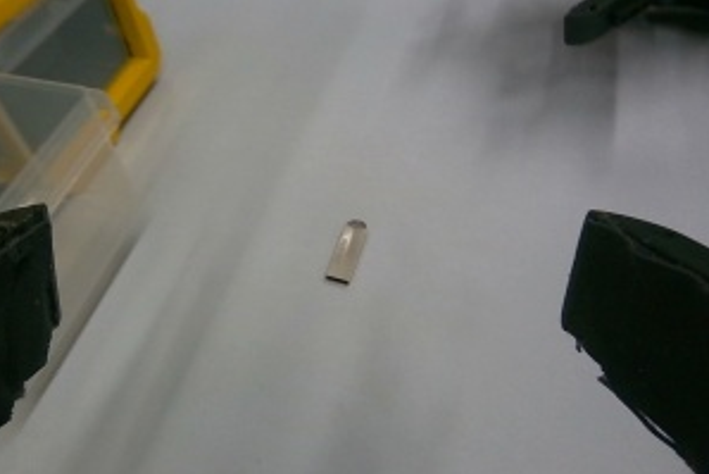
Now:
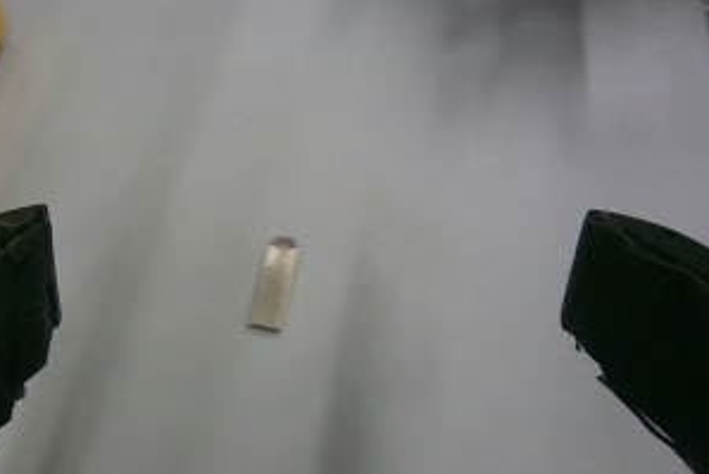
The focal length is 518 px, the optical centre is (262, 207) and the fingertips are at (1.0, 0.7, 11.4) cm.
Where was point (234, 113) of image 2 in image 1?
[326, 135]
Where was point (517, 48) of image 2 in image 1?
[558, 101]
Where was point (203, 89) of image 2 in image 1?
[303, 117]
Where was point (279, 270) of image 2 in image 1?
[351, 242]
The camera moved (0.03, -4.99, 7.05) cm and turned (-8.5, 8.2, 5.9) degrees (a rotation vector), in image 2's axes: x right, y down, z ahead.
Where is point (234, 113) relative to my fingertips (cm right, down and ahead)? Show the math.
Same point in image 1: (326, 135)
Lens distortion: small
Without the rotation = (326, 135) rotated by (8.5, -8.2, -5.9) degrees = (240, 53)
Parallax in y = 53 - 113 = -60 px
Pixels from centre = 53 - 207 = -154 px
Depth = (focal length * move down - pixels from centre * move ahead) / parallax = (518 * (-4.99) - (-154) * 7.05) / (-60) = (-2584.82 - (-1085.7)) / (-60) = -1499.12 / (-60) = 25.0 cm
Right of the camera = (x - centre x) * depth / focal length = (234 - 262) * 25.0 / 518 = -1.4 cm
Down from the camera = (y - centre y) * depth / focal length = (113 - 207) * 25.0 / 518 = -4.5 cm
Offset = (right, down, depth) - fingertips = (-1.4, -4.5, 25.0) - (1.0, 0.7, 11.4) = (-2.4, -5.2, 13.6) cm
Would the fingertips close on that exact spot? no
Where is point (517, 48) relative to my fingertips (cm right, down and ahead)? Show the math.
Same point in image 1: (558, 101)
Lens distortion: small
Without the rotation = (558, 101) rotated by (8.5, -8.2, -5.9) degrees = (462, 2)
Parallax in x = 462 - 517 = -55 px
Pixels from centre = 462 - 262 = 200 px
Depth = (focal length * move right - pixels from centre * move ahead) / parallax = (518 * 0.03 - 200 * 7.05) / (-55) = (15.54 - 1410) / (-55) = -1394.46 / (-55) = 25.4 cm
Right of the camera = (x - centre x) * depth / focal length = (517 - 262) * 25.4 / 518 = 12.5 cm
Down from the camera = (y - centre y) * depth / focal length = (48 - 207) * 25.4 / 518 = -7.8 cm
Offset = (right, down, depth) - fingertips = (12.5, -7.8, 25.4) - (1.0, 0.7, 11.4) = (11.5, -8.5, 14.0) cm
Would the fingertips close on that exact spot? no
